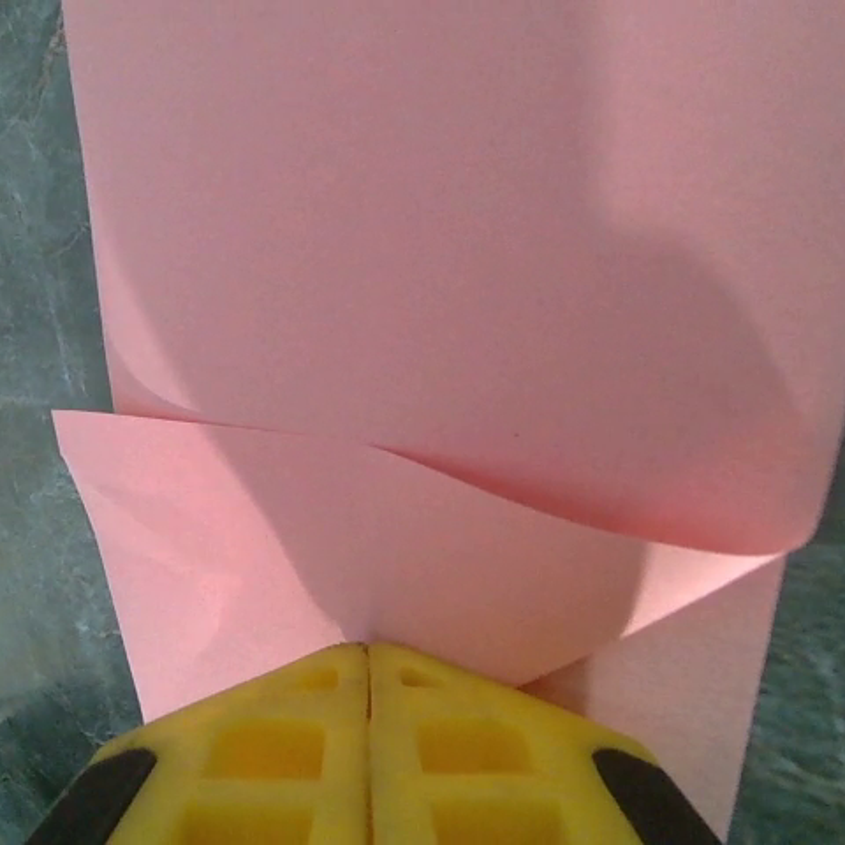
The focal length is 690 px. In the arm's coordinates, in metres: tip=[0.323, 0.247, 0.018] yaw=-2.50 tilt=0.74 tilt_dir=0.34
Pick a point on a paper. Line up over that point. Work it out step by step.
Paper: pixel (504, 277)
Going straight down, the gripper lands at: (379, 673)
Error right in the picture ≈ 0.016 m
Error up in the picture ≈ 0.054 m
Picture right, in the arm's axes = (cos(yaw), sin(yaw)) = (cos(-2.50), sin(-2.50)) = (-0.801, -0.598)
Picture up, in the arm's axes = (-sin(yaw), cos(yaw)) = (0.598, -0.801)
Move = error right × picture right + error up × picture up = 0.016 × (-0.801, -0.598) + 0.054 × (0.598, -0.801) = (0.019, -0.053) m
Goal = tip + move = (0.323, 0.247) + (0.019, -0.053) = (0.342, 0.194) m
Distance to move = √(0.019² + (-0.053)²) = 0.056 m
Lined up before moving (within 0.02 m)? 0.056 ≥ 0.02, so no
